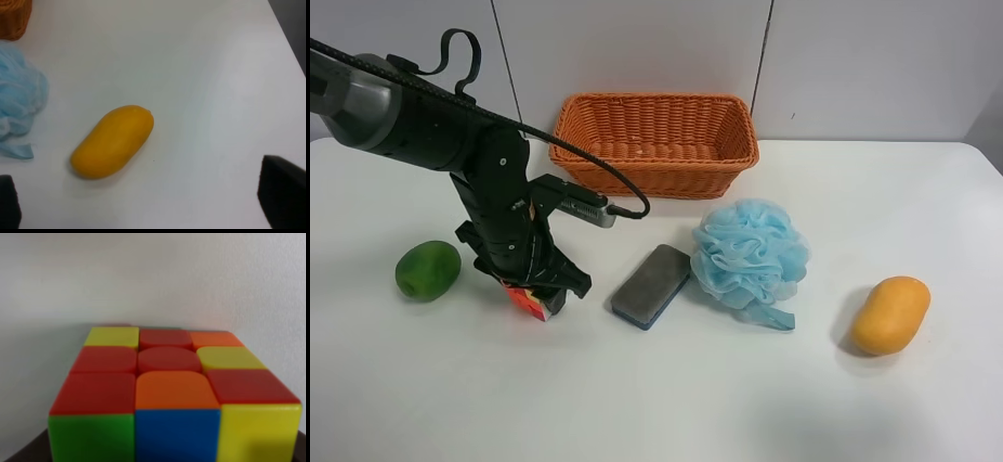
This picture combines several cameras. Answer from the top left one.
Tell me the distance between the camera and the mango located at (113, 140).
212 millimetres
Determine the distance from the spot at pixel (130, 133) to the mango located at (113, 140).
16 millimetres
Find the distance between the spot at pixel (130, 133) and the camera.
218 millimetres
